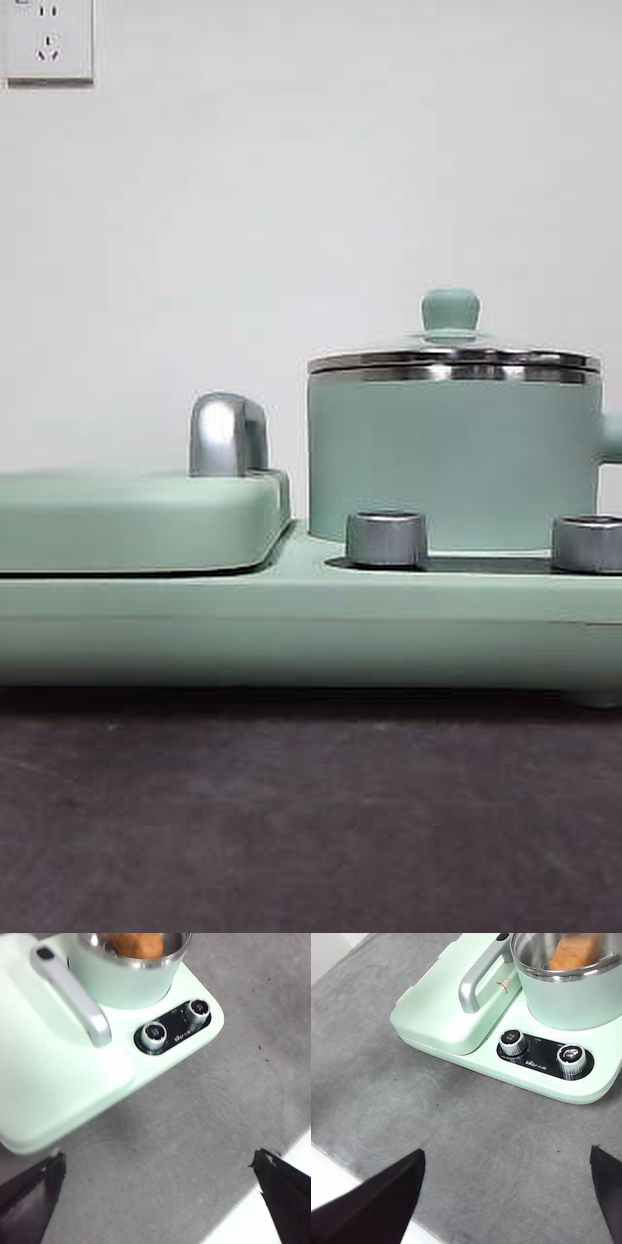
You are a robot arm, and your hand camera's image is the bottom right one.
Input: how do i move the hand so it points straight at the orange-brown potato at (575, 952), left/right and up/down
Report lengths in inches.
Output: You'd go 3.1 inches to the right and 3.7 inches up.
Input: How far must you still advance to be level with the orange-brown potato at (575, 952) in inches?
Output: Estimated 10.8 inches.
